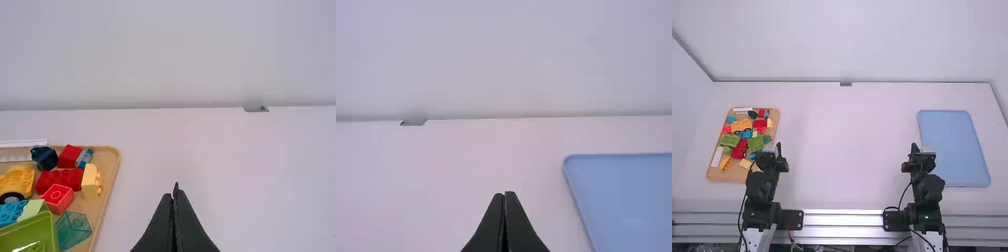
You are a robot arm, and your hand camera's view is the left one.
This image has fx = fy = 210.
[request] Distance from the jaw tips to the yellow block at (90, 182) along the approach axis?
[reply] about 16.4 cm
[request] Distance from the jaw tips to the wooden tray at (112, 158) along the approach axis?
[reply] about 25.6 cm
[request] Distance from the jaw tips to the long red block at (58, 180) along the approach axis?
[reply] about 17.9 cm
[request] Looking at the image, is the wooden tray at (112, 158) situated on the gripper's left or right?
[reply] left
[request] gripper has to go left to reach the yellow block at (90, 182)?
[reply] yes
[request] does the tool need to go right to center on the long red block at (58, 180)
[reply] no
